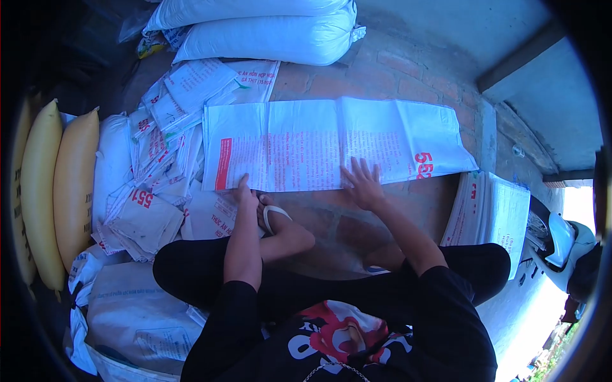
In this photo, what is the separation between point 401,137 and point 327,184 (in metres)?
0.321

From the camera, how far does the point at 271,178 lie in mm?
677

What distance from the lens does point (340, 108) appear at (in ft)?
2.129

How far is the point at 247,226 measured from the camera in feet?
1.545

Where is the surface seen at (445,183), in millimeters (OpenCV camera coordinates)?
(538, -47, 639)

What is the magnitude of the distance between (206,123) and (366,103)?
605mm

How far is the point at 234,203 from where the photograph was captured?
2.183ft

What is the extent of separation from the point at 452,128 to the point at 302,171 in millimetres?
668

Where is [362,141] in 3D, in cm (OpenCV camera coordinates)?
(18.1, -18.5, 64.2)

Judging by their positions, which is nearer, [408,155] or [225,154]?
[408,155]

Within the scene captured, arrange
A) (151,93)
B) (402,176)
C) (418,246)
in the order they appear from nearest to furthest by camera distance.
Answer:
(418,246) < (402,176) < (151,93)

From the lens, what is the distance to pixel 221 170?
2.152 ft

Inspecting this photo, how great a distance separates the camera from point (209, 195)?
66.2cm

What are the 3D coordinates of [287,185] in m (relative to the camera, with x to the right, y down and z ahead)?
(-0.078, -0.031, 0.673)

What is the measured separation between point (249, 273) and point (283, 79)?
2.320 feet

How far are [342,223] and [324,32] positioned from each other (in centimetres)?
62.6

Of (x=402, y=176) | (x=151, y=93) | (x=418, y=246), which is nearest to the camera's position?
(x=418, y=246)

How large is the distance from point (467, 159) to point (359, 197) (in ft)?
1.546

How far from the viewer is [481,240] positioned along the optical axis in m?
0.416

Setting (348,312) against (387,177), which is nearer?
(348,312)

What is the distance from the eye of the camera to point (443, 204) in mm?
648

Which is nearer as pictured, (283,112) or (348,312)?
(348,312)

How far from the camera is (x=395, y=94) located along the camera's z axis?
0.663m
